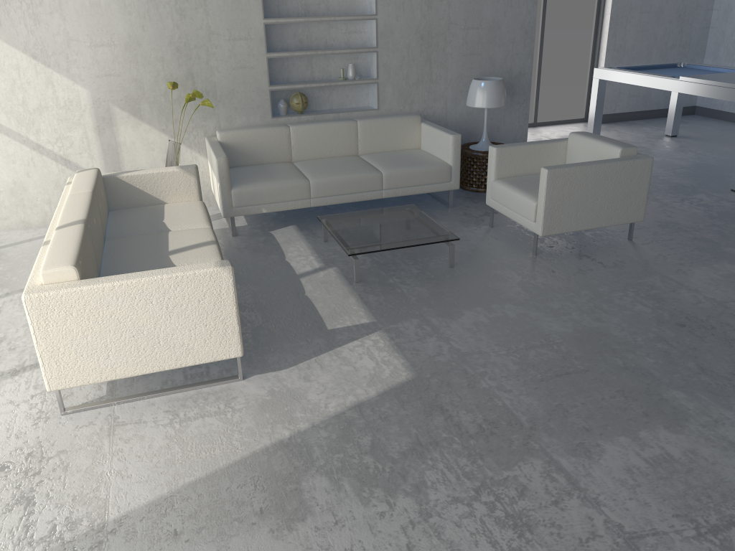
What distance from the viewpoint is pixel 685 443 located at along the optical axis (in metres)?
2.44

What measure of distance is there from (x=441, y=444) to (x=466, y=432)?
132 millimetres

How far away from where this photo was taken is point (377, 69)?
5.37m

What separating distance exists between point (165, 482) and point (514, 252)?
2.75 meters

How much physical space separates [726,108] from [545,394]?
7.10 m

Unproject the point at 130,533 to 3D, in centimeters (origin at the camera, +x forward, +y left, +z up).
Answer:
(210, 78, -85)

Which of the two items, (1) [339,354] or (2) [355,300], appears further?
(2) [355,300]

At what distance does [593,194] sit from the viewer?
13.4 feet

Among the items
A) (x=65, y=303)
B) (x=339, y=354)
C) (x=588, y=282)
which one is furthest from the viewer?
(x=588, y=282)

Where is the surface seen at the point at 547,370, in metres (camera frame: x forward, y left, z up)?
(2.93, -0.83, -0.44)

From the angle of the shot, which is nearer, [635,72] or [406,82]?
[406,82]

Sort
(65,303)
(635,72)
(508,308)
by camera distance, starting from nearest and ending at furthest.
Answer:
(65,303)
(508,308)
(635,72)

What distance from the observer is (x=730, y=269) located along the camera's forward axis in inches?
154

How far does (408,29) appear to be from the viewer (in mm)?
5325

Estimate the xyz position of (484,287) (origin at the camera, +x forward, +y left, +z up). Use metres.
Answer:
(3.77, -0.69, -0.07)

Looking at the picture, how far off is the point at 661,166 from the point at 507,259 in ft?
9.78

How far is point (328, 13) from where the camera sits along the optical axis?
5281 millimetres

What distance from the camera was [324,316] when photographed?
348 cm

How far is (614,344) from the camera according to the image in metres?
3.12

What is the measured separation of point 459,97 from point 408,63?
1.94 ft

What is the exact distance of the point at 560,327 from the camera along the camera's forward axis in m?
3.30

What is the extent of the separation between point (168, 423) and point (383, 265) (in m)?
1.88

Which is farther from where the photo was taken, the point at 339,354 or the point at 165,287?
the point at 339,354
